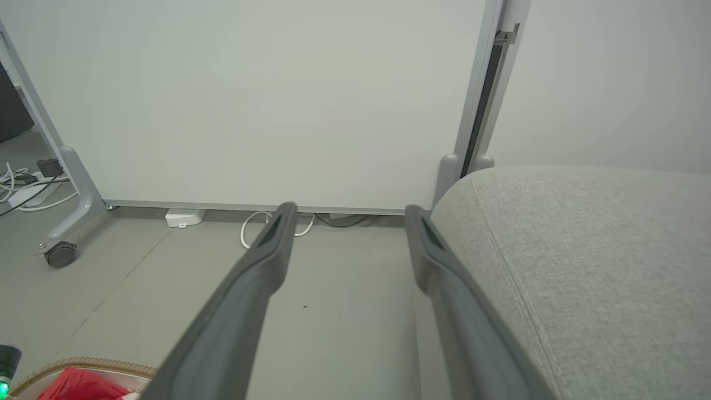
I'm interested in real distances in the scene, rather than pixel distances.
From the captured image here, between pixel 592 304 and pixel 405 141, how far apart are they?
476mm

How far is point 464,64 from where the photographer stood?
1.674 feet

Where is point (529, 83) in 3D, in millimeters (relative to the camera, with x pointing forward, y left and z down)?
(521, -345, -227)

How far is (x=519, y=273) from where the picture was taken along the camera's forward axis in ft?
0.694

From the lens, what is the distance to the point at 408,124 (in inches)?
22.93

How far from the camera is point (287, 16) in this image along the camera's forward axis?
0.480m

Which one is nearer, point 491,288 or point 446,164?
point 491,288

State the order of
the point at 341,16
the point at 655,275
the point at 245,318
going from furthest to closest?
1. the point at 341,16
2. the point at 655,275
3. the point at 245,318

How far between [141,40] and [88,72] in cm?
16.0

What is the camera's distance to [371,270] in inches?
25.36

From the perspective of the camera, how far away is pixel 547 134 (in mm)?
577

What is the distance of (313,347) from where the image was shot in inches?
19.50

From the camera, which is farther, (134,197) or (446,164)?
(134,197)

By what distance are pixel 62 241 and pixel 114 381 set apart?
553mm

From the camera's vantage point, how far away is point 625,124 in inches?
21.62

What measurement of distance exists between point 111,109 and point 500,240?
0.802 meters

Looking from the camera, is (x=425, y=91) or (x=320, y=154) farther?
(x=320, y=154)

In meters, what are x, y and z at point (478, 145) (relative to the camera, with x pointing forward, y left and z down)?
(0.603, -0.279, -0.119)

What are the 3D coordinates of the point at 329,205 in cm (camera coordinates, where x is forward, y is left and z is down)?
(71.5, 6.2, 1.9)

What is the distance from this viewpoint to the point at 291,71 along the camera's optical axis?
1.750ft

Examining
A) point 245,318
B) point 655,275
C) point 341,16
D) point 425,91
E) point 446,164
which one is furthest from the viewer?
point 446,164

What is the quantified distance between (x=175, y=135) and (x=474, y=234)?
26.13 inches

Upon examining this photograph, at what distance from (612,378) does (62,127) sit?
101.5 cm
